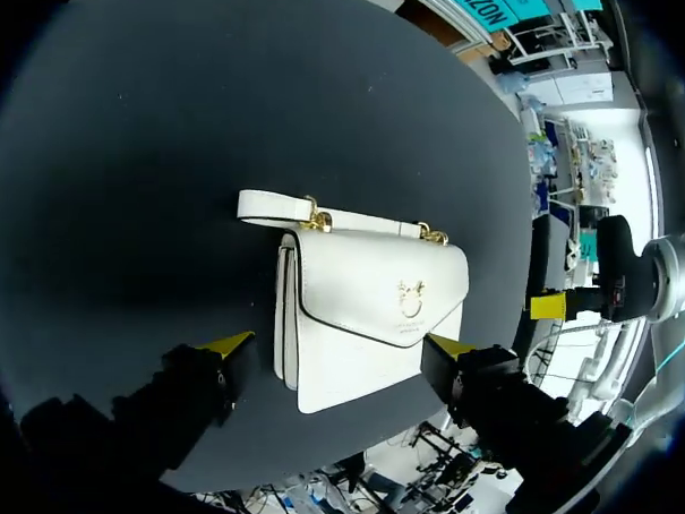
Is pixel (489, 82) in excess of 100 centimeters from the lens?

yes

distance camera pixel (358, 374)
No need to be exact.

Looking through the camera, pixel (358, 374) is about 18 centimeters away.

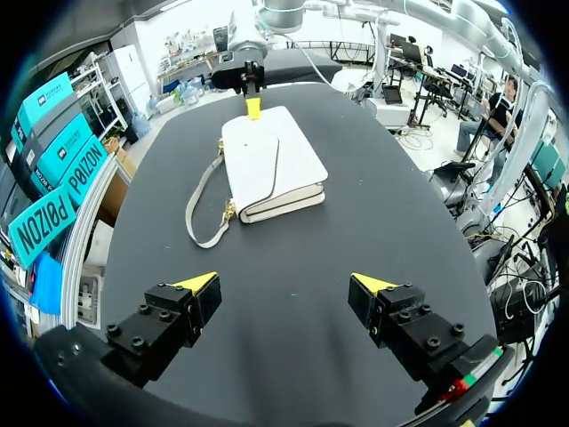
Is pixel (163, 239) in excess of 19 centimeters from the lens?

yes

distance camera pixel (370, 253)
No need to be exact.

Looking through the camera, pixel (370, 253) is about 24 centimeters away.

